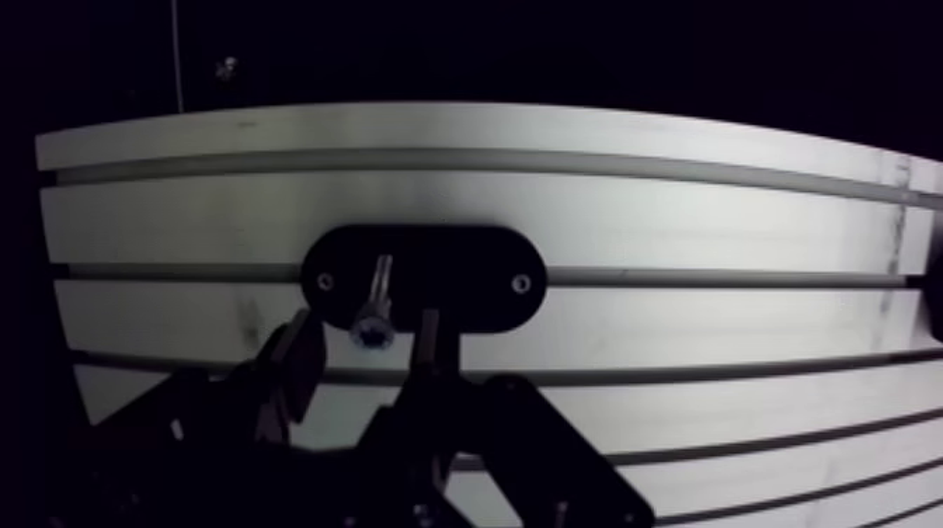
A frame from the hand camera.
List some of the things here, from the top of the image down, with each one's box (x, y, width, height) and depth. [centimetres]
- silver metal screw: [215, 56, 24, 25], 20.6 cm
- black oval plate: [302, 225, 245, 108], 22.3 cm
- silver metal screw: [351, 254, 43, 96], 18.1 cm
- silver metal screw: [511, 274, 21, 21], 22.5 cm

